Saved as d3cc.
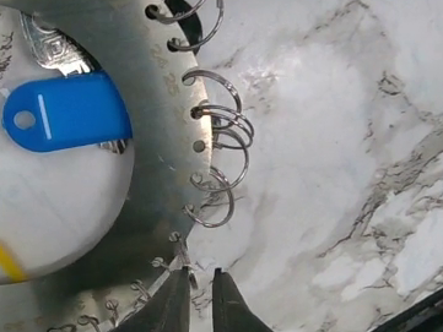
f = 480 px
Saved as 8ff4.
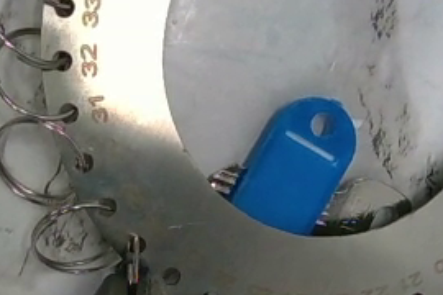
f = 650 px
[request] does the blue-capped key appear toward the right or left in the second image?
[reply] right
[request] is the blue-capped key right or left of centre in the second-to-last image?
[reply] left
